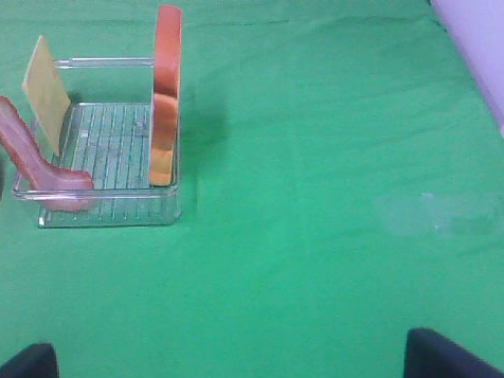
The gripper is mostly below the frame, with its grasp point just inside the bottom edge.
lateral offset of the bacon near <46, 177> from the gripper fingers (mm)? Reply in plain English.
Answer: Taken left-right from the claw, the bacon near <46, 177> is located 144 mm left.
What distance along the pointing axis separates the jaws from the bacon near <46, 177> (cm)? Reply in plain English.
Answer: The bacon near <46, 177> lies ahead of the gripper tips, along the gripper axis, by 34.1 cm.
